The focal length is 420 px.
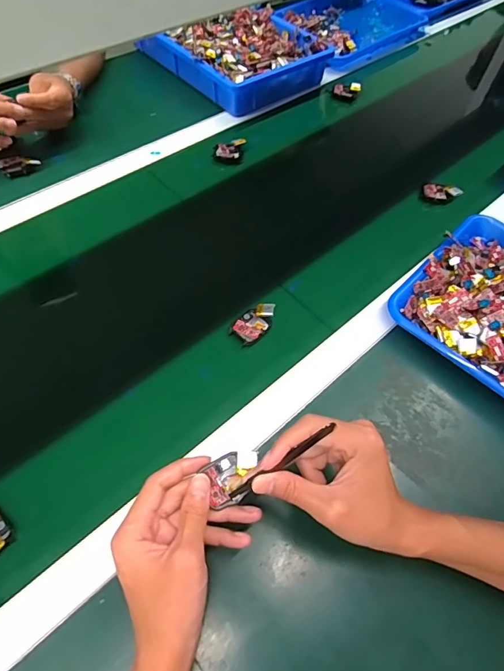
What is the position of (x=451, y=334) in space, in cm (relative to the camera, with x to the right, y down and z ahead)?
(22.4, -0.1, 47.4)

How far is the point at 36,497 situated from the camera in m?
0.395

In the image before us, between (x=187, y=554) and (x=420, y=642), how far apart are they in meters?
0.210

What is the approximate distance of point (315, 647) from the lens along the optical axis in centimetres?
34.4

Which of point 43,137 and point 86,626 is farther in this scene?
point 43,137

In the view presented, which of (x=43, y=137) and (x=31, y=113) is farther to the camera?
(x=43, y=137)

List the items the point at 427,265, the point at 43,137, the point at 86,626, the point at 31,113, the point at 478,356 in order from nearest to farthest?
1. the point at 86,626
2. the point at 478,356
3. the point at 427,265
4. the point at 31,113
5. the point at 43,137

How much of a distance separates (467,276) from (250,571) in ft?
1.346

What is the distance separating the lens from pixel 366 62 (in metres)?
0.864

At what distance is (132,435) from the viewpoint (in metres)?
0.443

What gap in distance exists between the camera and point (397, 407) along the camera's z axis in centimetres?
45.6

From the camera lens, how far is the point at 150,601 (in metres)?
0.297

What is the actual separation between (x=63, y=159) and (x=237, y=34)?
1.402 ft

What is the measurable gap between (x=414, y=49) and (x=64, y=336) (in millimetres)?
1036

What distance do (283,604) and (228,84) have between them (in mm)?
722

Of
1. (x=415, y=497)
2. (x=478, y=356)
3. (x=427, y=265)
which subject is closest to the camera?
(x=415, y=497)

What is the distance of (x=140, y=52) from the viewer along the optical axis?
2.727ft

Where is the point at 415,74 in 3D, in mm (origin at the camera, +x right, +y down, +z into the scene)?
(395, -633, 1003)

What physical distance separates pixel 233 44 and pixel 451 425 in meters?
0.753

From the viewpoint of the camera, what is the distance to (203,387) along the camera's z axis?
46.7 cm

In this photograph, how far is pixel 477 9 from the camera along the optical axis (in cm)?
106.3

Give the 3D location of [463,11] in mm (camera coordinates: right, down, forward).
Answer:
(536, -824, 1047)

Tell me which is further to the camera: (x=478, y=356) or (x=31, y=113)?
(x=31, y=113)
